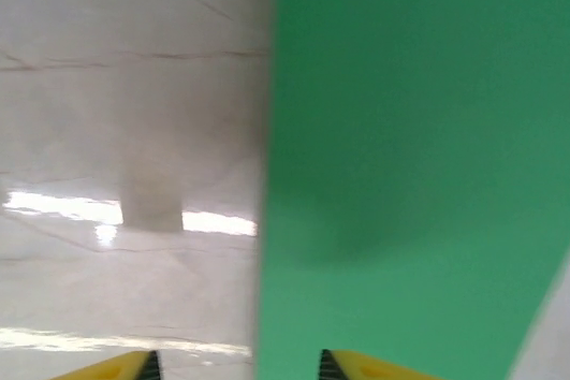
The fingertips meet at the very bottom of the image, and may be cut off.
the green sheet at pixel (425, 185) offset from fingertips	right 2.0 inches / up 1.1 inches / forward 1.5 inches
